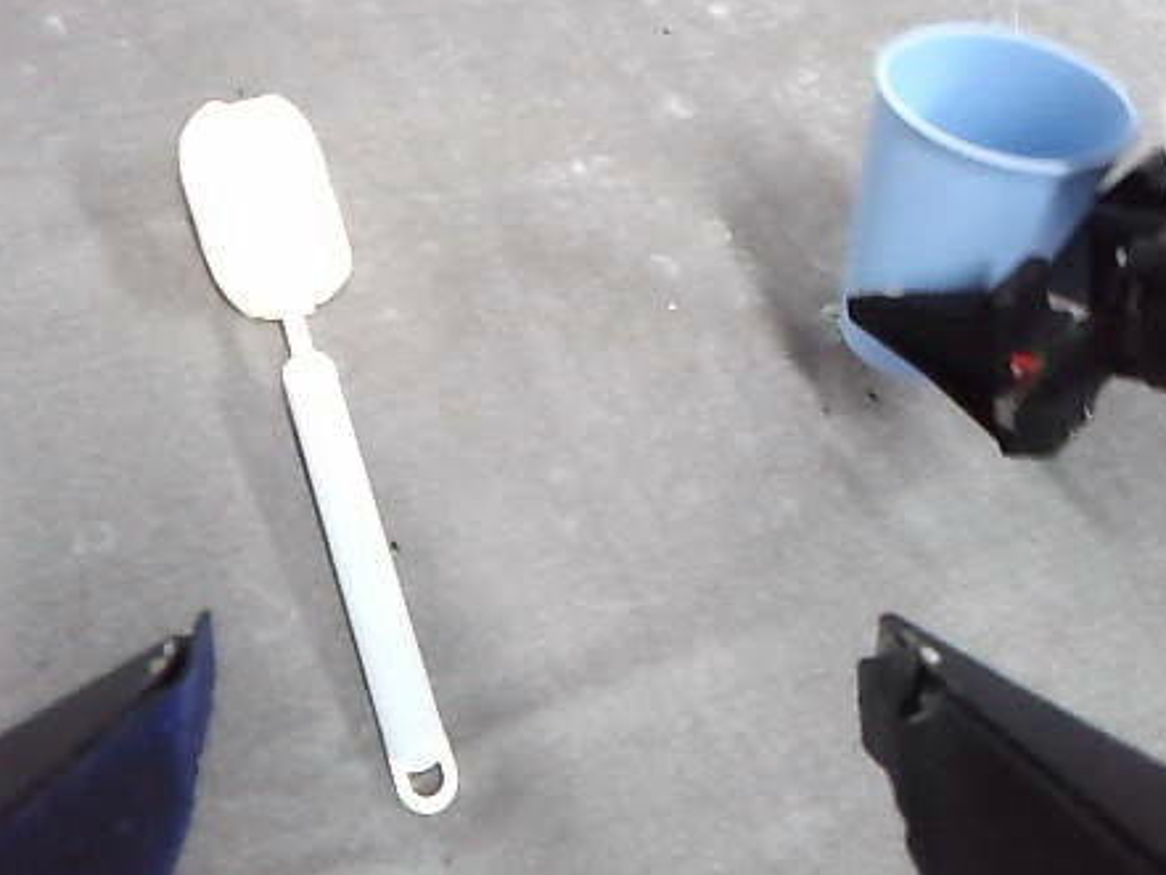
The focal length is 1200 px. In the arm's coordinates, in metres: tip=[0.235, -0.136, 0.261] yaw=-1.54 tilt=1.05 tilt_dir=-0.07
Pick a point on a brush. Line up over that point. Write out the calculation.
Brush: pixel (339, 522)
Going straight down, the gripper lands: below the image
Error right in the image ≈ -0.030 m
Error up in the image ≈ 0.166 m
Image right, in the arm's axes = (cos(yaw), sin(yaw)) = (cos(-1.54), sin(-1.54)) = (0.031, -1.000)
Image up, in the arm's axes = (-sin(yaw), cos(yaw)) = (1.000, 0.031)
Move = error right * image right + error up * image up = -0.030 * (0.031, -1.000) + 0.166 * (1.000, 0.031) = (0.165, 0.035) m
Target = tip + move = (0.235, -0.136) + (0.165, 0.035) = (0.400, -0.101) m
Length of the move = sqrt(0.165^2 + 0.035^2) = 0.169 m
Lined up to begin with (within 0.02 m)? 0.169 >= 0.02, so no
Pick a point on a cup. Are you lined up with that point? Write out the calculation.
Cup: pixel (987, 122)
Going straight down, the gripper lands: below the image
Error right in the image ≈ 0.178 m
Error up in the image ≈ 0.285 m
Image right, in the arm's axes = (cos(yaw), sin(yaw)) = (cos(-1.54), sin(-1.54)) = (0.031, -1.000)
Image up, in the arm's axes = (-sin(yaw), cos(yaw)) = (1.000, 0.031)
Move = error right * image right + error up * image up = 0.178 * (0.031, -1.000) + 0.285 * (1.000, 0.031) = (0.291, -0.169) m
Target = tip + move = (0.235, -0.136) + (0.291, -0.169) = (0.526, -0.305) m
Length of the move = sqrt(0.291^2 + (-0.169)^2) = 0.337 m
Lined up (within 0.02 m)? 0.337 >= 0.02, so no
